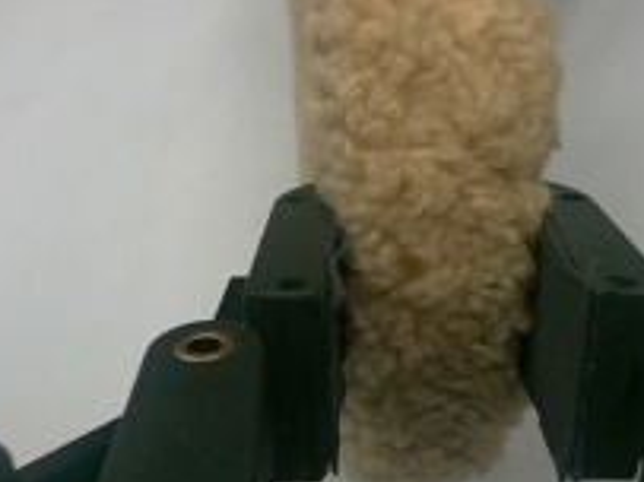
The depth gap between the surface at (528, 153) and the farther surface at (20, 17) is 32.0 centimetres.
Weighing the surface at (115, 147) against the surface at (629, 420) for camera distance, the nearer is the surface at (629, 420).
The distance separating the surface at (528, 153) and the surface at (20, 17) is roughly 39.4 centimetres.
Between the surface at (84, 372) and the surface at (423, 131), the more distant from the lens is the surface at (84, 372).
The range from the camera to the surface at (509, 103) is 9.2 centimetres.
